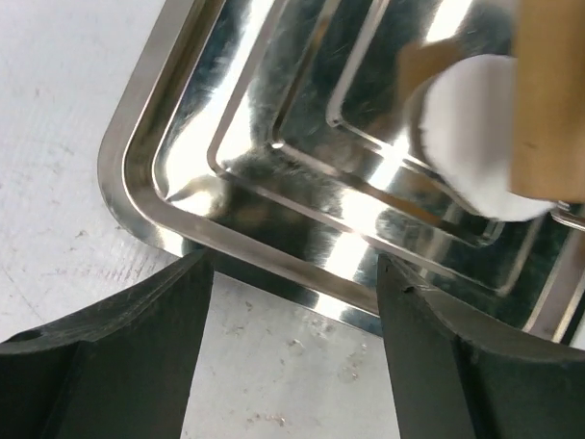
Along the gripper's pointing direction, would the wooden rolling pin at (x=577, y=61) lie beyond a 0.02 meters advance? Answer: Yes
What is the remaining forward travel for the fingers to reach the metal tray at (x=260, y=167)? Answer in a sentence. Answer: The metal tray lies ahead of the gripper tips, along the gripper axis, by 0.062 meters.
If the gripper were to line up with the wooden rolling pin at (x=577, y=61), would it shift left or right? Answer in a sentence. Answer: The wooden rolling pin at (x=577, y=61) lies to the gripper's right.
What lateral correction lines the TCP up with the metal tray? Answer in a sentence. Answer: The lateral move that lines the hand up with the metal tray is 0.018 meters left.
